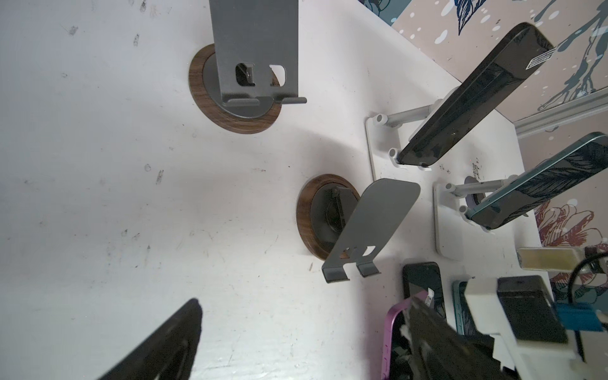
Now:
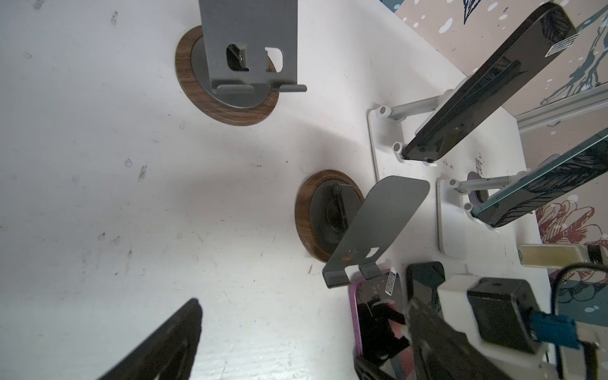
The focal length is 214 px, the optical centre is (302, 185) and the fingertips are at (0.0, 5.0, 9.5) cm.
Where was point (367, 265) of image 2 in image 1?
[364, 263]
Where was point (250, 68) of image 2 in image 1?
[256, 83]
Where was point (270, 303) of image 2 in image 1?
[273, 297]
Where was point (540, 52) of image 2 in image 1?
[522, 65]
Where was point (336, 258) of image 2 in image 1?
[334, 255]
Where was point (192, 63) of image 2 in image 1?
[203, 78]
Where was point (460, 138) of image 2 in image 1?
[453, 144]
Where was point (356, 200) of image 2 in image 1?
[354, 202]
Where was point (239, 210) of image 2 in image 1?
[245, 210]
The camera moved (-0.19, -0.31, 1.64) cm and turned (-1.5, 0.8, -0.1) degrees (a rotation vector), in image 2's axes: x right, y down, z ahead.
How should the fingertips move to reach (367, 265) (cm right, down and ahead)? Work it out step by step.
Same point in image 1: (364, 263)
Lens distortion: small
Without the rotation = (364, 263) rotated by (1.5, -0.8, 0.1) degrees = (360, 257)
Shift in y = 257 − 265 = -8 px, too small to triangulate
Depth by eye ≈ 21.2 cm
Right of the camera ≈ 6.4 cm
Down from the camera ≈ 7.4 cm
Offset = (right, down, depth) − fingertips = (6.4, 7.4, 21.2) − (0.0, 5.0, 9.5) = (6.4, 2.4, 11.7) cm
Between the fingers? no
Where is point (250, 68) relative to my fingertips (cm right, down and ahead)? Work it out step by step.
Same point in image 1: (256, 83)
Lens distortion: small
Without the rotation = (256, 83) rotated by (1.5, -0.8, 0.1) degrees = (252, 76)
Shift in y = 76 − 68 = 8 px, too small to triangulate
Depth by eye ≈ 15.2 cm
Right of the camera ≈ -3.7 cm
Down from the camera ≈ -7.8 cm
Offset = (right, down, depth) − fingertips = (-3.7, -7.8, 15.2) − (0.0, 5.0, 9.5) = (-3.7, -12.8, 5.7) cm
Between the fingers? no
